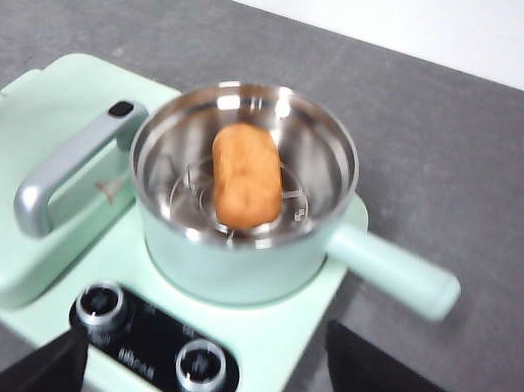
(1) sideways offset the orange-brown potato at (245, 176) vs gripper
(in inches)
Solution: Roughly 1.0 in to the right for the orange-brown potato at (245, 176).
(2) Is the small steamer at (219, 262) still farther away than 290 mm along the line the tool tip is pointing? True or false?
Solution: false
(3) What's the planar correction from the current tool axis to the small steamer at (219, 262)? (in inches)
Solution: The alignment correction needed for the small steamer at (219, 262) in the gripper's own frame is 0.3 in to the right and 2.1 in down.
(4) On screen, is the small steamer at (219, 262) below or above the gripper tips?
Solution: The small steamer at (219, 262) appears above the gripper tips in the image.
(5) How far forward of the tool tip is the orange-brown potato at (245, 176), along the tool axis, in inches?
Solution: Estimated 7.8 in.
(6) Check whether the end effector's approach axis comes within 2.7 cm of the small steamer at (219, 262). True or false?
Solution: false
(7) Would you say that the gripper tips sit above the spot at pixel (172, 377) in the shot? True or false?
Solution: True.
